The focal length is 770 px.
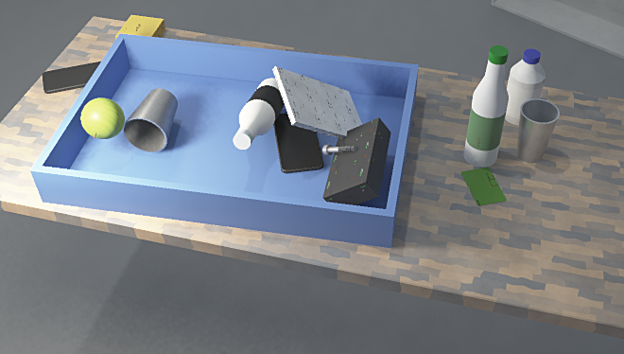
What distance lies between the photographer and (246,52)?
4.954 ft

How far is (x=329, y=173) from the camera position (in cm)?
131.5

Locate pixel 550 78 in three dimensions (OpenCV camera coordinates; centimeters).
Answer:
(88.6, -36.7, 282.3)

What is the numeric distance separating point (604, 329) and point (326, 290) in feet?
3.604

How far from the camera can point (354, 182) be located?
1.248 meters

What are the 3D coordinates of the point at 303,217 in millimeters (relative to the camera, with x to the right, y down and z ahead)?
(-13, 64, 1228)

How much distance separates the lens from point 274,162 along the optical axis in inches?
54.55

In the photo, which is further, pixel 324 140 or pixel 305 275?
pixel 305 275

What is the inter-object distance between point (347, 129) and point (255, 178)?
0.187m

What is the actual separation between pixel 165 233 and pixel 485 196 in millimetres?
545

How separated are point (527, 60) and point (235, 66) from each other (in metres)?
0.564

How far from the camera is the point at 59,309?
6.993 ft

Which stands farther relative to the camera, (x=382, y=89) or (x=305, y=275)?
(x=305, y=275)

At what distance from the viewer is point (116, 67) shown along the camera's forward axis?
1.529 m

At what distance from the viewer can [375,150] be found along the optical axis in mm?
1291

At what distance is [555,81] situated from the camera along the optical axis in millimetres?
2806

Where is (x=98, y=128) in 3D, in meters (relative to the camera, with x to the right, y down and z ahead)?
(-0.363, -0.083, 1.327)

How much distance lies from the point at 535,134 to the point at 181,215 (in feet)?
2.036

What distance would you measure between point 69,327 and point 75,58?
81.4cm

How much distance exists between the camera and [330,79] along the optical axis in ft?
4.972
